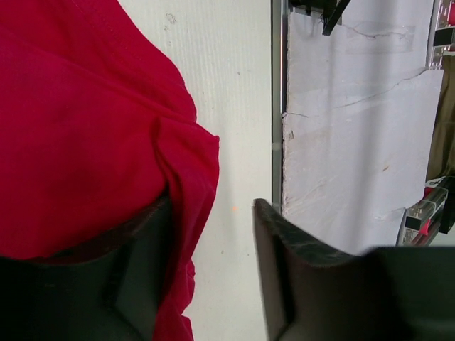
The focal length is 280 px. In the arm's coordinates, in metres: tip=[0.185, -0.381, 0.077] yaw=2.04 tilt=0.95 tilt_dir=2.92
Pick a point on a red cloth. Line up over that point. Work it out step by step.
Red cloth: at (78, 128)
Where the gripper would land: (195, 198)
Offset right in the image ≈ -0.053 m
Offset up in the image ≈ 0.041 m
Image right, in the arm's axes = (cos(yaw), sin(yaw)) = (cos(2.04), sin(2.04)) = (-0.452, 0.892)
Image up, in the arm's axes = (-sin(yaw), cos(yaw)) = (-0.892, -0.452)
Move = offset right · image right + offset up · image up = -0.053 · (-0.452, 0.892) + 0.041 · (-0.892, -0.452) = (-0.013, -0.066) m
New position = tip + move = (0.185, -0.381) + (-0.013, -0.066) = (0.172, -0.447) m
Length of the move = √((-0.013)² + (-0.066)²) = 0.067 m
Already lined up (within 0.02 m)? 0.067 ≥ 0.02, so no
